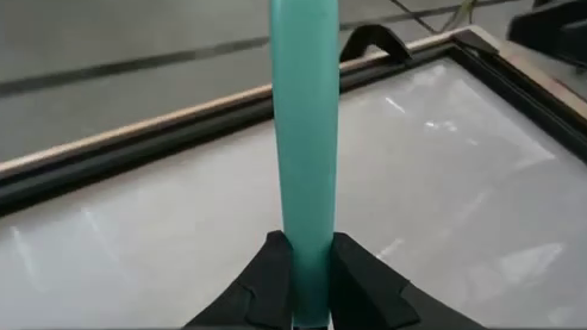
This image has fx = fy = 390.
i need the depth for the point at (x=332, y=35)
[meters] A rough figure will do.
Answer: 0.08 meters
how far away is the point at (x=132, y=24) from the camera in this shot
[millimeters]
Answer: 1826 millimeters
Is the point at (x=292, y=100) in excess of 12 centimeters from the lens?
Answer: no
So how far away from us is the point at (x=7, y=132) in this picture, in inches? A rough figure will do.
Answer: 49 inches
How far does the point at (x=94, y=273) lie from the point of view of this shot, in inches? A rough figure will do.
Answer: 9 inches
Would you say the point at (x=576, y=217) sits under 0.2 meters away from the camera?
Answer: no
